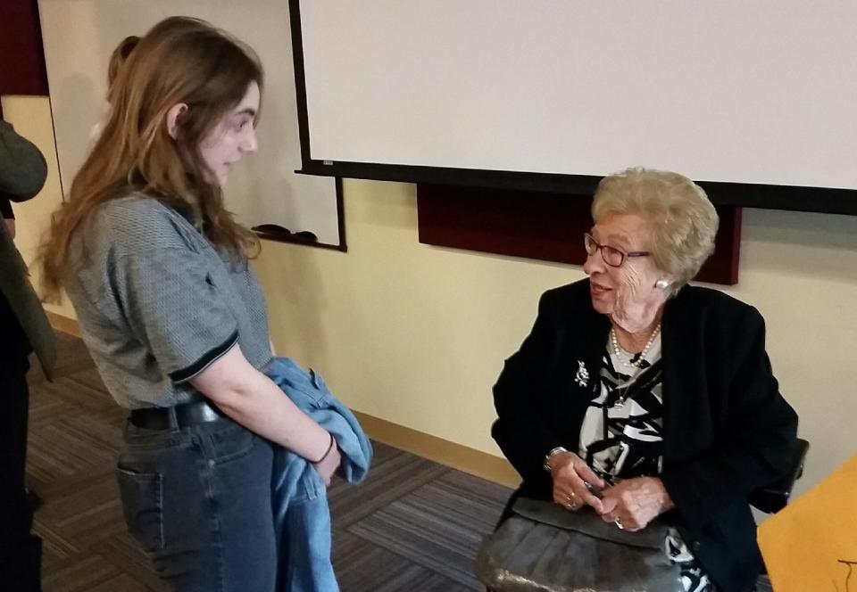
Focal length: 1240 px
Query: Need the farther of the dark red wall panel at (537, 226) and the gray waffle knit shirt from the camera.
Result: The dark red wall panel
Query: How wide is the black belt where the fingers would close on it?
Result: 0.04 meters
